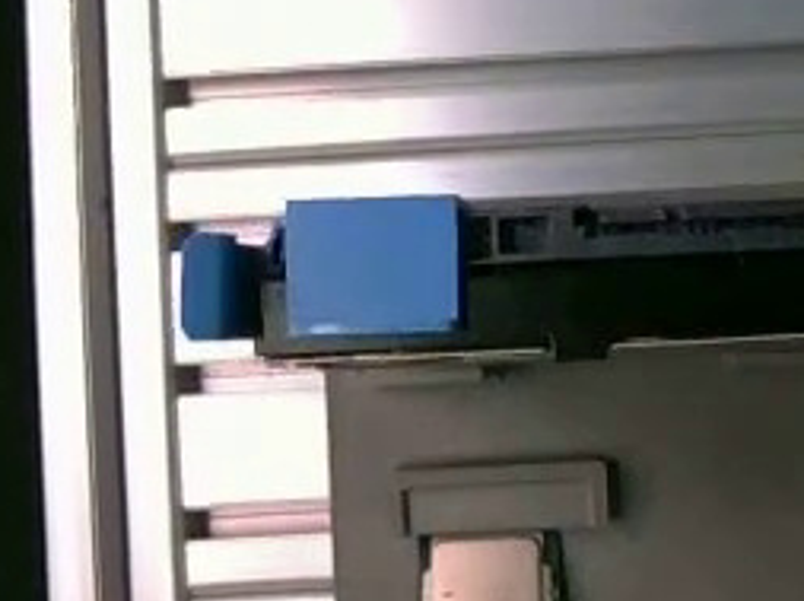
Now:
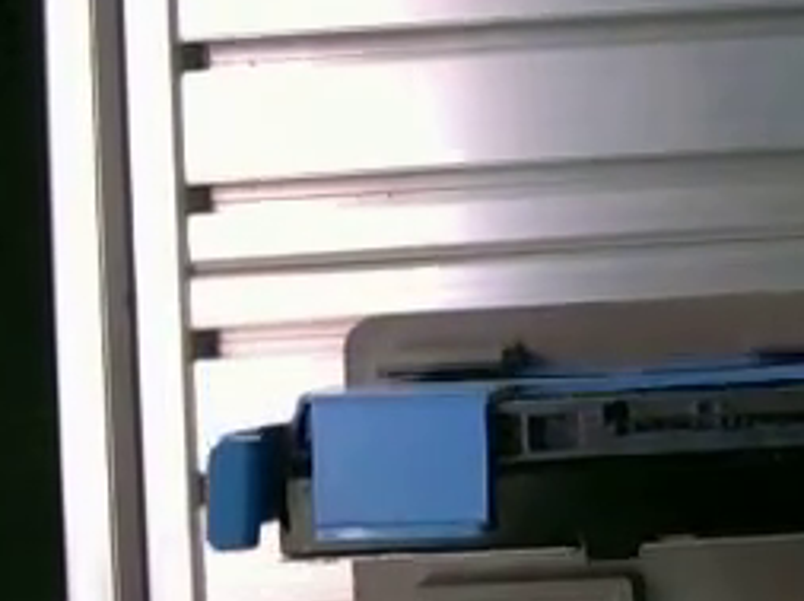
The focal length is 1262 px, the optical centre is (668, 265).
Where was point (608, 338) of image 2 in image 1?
hidden
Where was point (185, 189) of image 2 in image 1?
[163, 83]
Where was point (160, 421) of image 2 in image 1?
[137, 312]
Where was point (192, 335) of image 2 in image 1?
[168, 227]
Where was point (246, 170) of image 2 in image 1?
[224, 63]
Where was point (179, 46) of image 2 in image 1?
out of view
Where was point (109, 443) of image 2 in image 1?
[86, 334]
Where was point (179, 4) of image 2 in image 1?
out of view
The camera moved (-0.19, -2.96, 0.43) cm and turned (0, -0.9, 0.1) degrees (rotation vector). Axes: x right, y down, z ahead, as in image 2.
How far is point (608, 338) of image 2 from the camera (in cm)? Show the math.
Same point in image 1: hidden, so can't triangulate
Depth ≈ 33.8 cm
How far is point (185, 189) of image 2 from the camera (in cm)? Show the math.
Same point in image 1: (163, 83)
Lens distortion: small
With the camera's turn undone = (163, 83) rotated by (0, 0.9, -0.1) degrees = (186, 85)
Disparity in y = 85 − 189 = -104 px
Pixels from centre = 85 − 265 = -180 px
Depth = (focal length × move down − pixels from centre × move ahead) / disparity = (1262 × (-2.96) − (-180) × 0.43) / (-104) = (-3735.52 − (-77.4)) / (-104) = -3658.12 / (-104) = 35.2 cm
